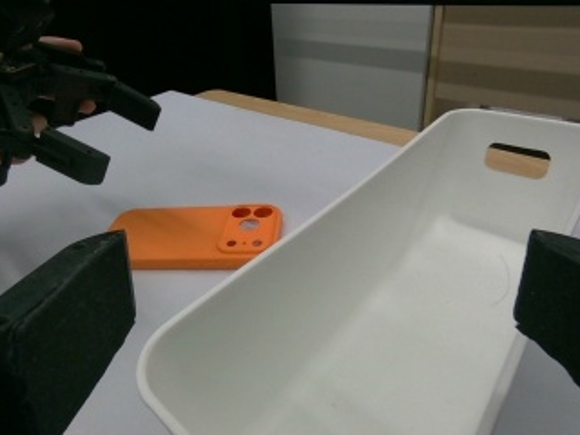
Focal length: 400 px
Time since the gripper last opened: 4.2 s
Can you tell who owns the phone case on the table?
No, I can't tell from the photo who owns it.
From this vantage point, how far off is the spot at (57, 178) (cm)? A rough figure will do.
46
Of the spot seen at (194, 236) and the spot at (314, 203), which has the smaller depth?
spot seen at (194, 236)
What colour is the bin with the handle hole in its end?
The bin is white.
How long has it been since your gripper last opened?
It has been 4.2 seconds since my gripper last opened.
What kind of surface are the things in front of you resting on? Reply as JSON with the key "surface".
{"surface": "a pale, flat tabletop"}
What depth would a depth sensor at the camera report for the empty tray seen at (267, 272) (cm)? A rough figure will do.
17
